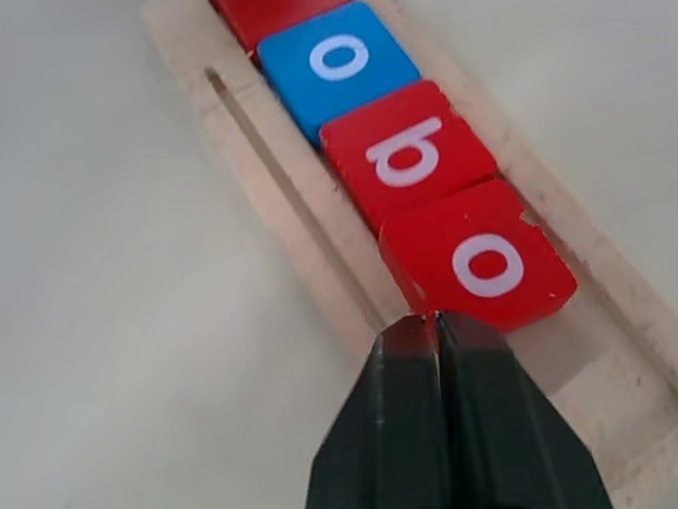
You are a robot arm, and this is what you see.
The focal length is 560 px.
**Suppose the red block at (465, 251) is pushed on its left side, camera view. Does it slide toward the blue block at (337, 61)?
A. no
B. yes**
A.

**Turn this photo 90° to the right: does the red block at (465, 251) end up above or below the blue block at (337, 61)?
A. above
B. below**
B.

